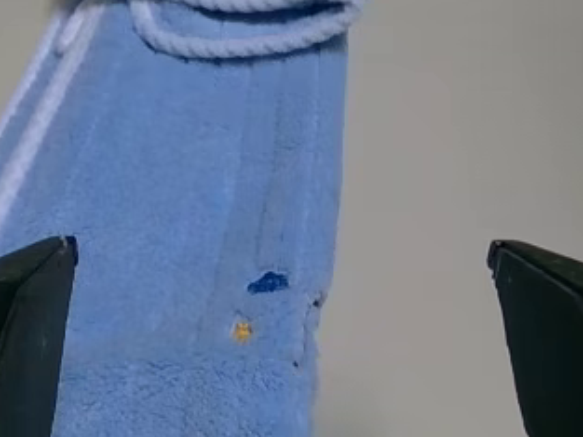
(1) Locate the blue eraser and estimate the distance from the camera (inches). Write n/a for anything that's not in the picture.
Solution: n/a
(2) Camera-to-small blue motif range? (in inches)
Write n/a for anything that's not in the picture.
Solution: The depth is 7.8 inches.
